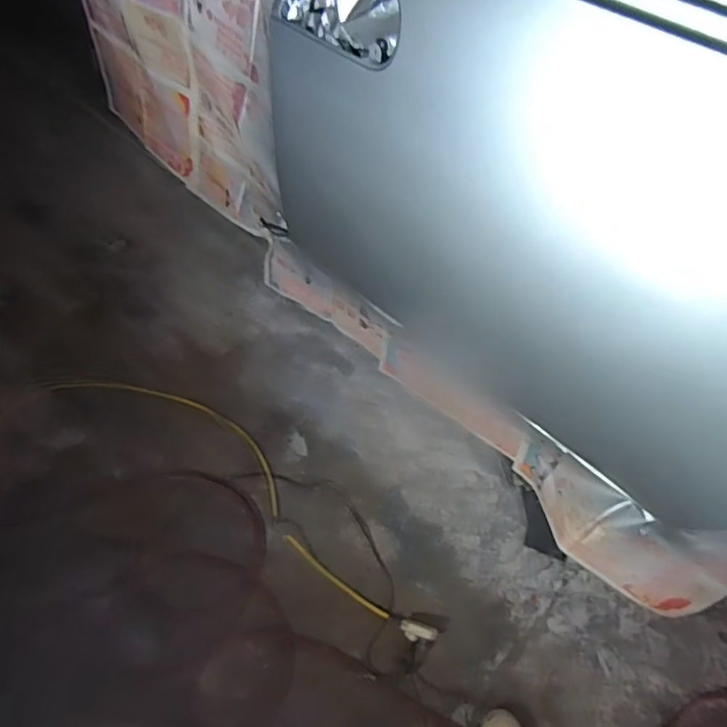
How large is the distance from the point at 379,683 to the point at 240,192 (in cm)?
149.6

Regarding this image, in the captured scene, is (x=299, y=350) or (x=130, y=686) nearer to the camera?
(x=130, y=686)

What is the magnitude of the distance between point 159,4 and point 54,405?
4.137 feet

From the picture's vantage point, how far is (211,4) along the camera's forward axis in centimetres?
139.3

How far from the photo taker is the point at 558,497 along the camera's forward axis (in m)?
1.419

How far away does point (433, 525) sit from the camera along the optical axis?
1.513 meters

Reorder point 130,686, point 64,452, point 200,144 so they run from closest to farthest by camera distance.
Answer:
point 130,686, point 64,452, point 200,144

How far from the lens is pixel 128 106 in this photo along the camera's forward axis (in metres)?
1.964

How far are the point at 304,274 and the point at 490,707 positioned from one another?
132.2 centimetres

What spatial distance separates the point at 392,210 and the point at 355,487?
792mm

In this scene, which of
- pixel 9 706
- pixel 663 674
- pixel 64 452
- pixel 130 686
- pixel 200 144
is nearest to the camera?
pixel 9 706

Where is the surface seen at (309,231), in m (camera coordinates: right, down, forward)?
(-0.153, -0.376, 1.507)

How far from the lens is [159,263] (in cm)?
209.6

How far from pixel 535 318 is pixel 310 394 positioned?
795mm

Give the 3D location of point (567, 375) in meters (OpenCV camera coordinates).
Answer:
(0.474, 0.028, 1.235)

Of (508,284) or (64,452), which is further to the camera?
(64,452)

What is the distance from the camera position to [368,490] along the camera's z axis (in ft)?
5.114

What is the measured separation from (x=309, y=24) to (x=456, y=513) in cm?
125.9

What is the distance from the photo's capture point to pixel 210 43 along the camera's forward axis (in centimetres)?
146.3

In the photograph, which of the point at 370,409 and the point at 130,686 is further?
the point at 370,409

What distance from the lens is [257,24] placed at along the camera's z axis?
132.6cm

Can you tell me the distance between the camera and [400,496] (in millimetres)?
1554

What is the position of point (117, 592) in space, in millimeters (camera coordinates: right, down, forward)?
(-610, 568, 1318)
